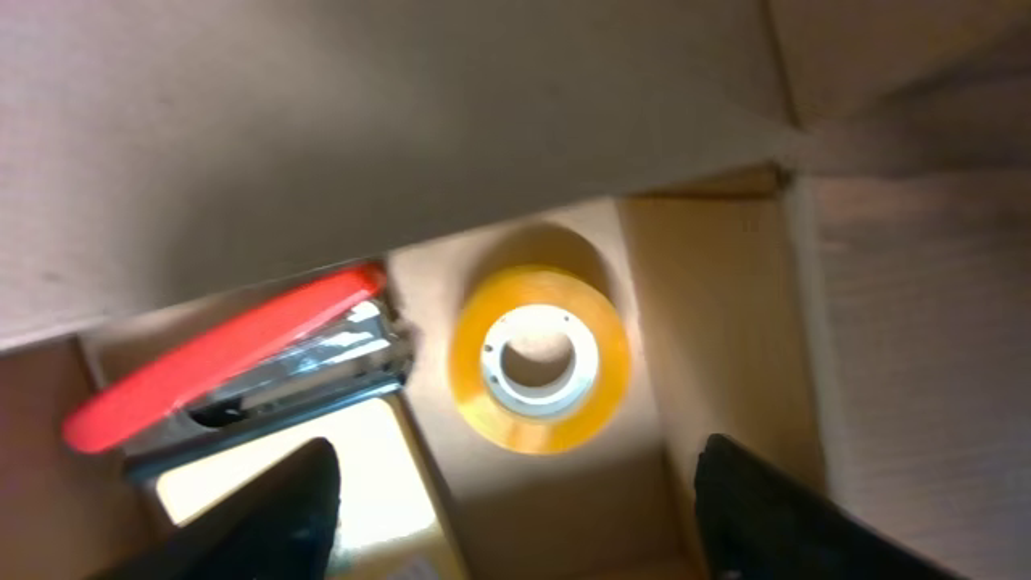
will need to grip the yellow tape roll, how wide is it
Use centimeters. -> 6
Report the depth value at the yellow tape roll. Use centimeters. -> 17
